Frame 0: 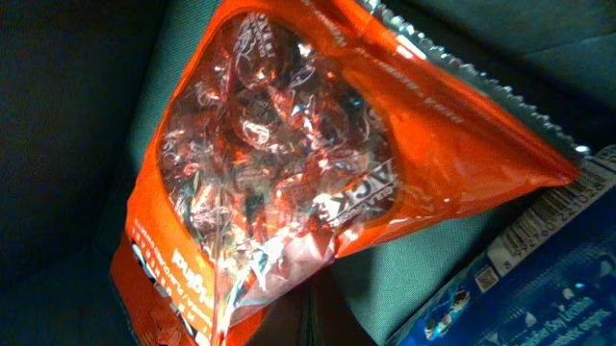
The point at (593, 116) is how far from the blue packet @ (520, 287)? 5.3 cm
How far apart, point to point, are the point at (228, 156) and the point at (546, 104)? 9.2 cm
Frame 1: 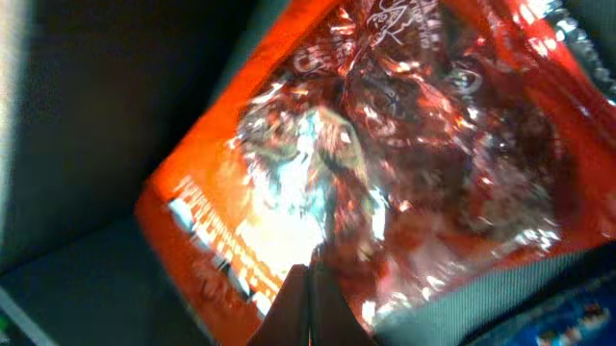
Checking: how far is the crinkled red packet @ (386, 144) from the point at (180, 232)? 9.9 cm
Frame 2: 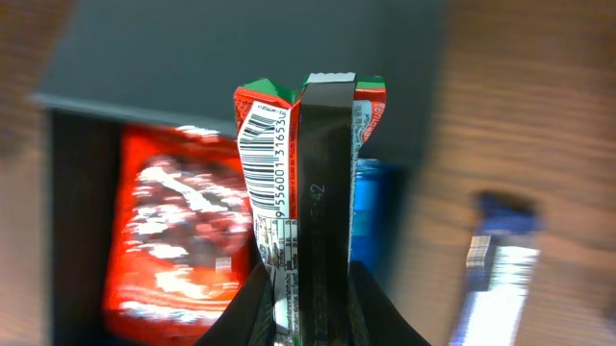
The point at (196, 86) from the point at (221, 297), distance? 14.1 cm
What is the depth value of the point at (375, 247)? 22.4 cm
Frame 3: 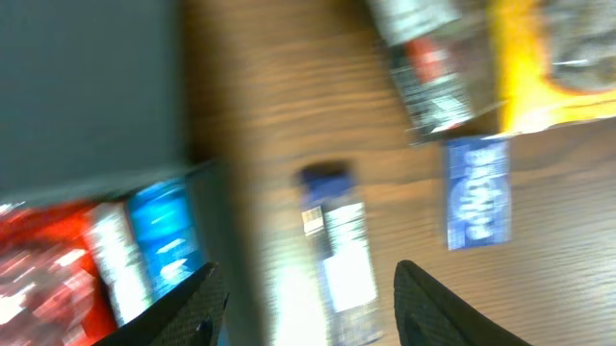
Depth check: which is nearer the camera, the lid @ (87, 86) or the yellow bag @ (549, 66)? the lid
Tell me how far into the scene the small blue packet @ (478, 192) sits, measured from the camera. 20.7 cm
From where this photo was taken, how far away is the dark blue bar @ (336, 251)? 20.9 cm
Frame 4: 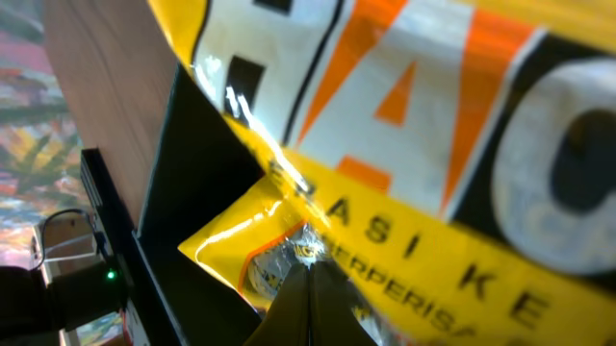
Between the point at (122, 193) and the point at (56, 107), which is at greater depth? the point at (56, 107)
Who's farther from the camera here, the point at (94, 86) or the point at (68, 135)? the point at (68, 135)
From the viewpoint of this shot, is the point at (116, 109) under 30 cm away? no
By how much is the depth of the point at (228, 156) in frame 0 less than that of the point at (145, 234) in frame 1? 6.7 cm
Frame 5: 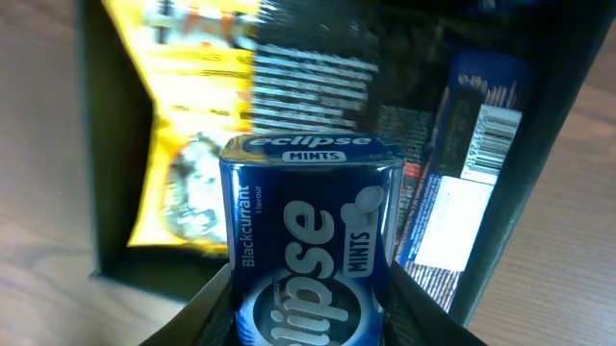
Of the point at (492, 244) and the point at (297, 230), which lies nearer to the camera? the point at (297, 230)
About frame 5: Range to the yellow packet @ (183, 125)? 14.9 cm
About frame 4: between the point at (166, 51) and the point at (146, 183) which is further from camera the point at (146, 183)
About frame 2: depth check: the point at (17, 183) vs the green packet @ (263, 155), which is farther the point at (17, 183)
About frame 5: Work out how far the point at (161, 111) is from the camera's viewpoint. 14.7 cm
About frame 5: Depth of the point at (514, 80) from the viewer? 12.2 cm
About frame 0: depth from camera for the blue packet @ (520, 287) 8.3 cm
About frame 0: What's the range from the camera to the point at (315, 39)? 7.9 cm
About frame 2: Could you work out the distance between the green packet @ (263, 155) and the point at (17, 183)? 31.6 cm
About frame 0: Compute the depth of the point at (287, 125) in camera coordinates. 8.0 cm
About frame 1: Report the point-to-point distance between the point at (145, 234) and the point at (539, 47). 17.2 cm
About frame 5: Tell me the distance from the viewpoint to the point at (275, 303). 7.3 cm
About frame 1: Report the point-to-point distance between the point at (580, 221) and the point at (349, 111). 7.7 cm
